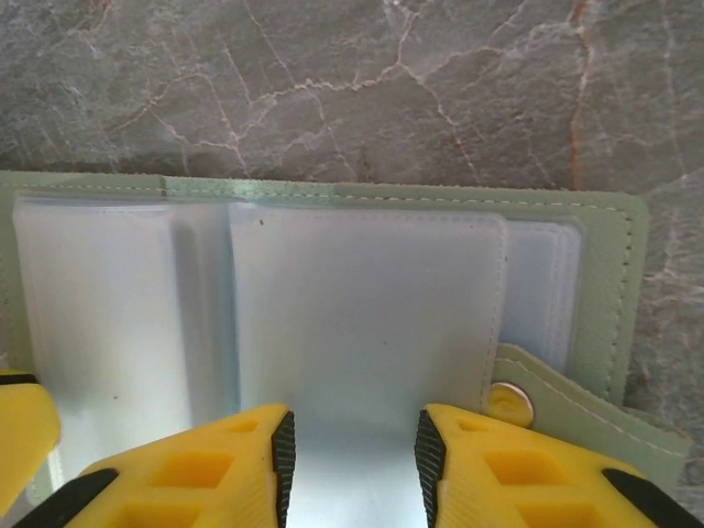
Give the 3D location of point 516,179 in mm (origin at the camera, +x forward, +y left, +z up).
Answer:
(83, -31, 16)

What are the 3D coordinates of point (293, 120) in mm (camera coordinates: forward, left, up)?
(93, 14, 30)

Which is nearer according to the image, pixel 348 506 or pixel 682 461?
pixel 682 461

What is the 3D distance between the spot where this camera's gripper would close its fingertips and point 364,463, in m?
0.010

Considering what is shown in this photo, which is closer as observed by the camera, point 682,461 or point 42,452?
point 682,461

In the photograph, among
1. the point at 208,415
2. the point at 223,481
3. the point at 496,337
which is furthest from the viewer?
the point at 208,415

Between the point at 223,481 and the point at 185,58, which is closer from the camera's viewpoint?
the point at 223,481

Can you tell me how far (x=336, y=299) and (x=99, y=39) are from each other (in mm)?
85

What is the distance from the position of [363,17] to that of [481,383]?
0.076 meters

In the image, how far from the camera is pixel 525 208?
0.265 feet

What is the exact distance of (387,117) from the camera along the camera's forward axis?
87 millimetres

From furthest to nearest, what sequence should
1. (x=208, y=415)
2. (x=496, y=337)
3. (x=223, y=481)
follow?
(x=208, y=415)
(x=496, y=337)
(x=223, y=481)

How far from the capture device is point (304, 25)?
0.088 m

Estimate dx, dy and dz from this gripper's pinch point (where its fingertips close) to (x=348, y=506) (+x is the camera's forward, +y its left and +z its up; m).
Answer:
(0.005, 0.002, -0.021)

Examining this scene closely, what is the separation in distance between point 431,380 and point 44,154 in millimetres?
115

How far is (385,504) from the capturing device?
96 mm

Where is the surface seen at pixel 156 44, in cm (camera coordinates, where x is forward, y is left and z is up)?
(9.9, 4.6, 5.0)

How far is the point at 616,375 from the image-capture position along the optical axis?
0.270 ft

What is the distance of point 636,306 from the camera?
79mm

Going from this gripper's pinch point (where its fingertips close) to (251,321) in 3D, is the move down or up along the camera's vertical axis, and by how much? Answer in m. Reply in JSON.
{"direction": "up", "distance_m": 0.022}

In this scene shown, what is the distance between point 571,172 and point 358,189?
41 mm

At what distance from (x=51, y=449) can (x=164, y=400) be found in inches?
1.20

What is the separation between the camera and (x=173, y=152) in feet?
0.337

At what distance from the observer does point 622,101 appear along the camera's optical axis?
0.075 metres

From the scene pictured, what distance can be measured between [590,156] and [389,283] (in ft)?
0.143

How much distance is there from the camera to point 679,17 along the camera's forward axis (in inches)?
2.79

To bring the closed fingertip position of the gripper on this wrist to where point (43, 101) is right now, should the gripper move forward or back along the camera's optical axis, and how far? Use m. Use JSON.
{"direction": "forward", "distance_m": 0.017}
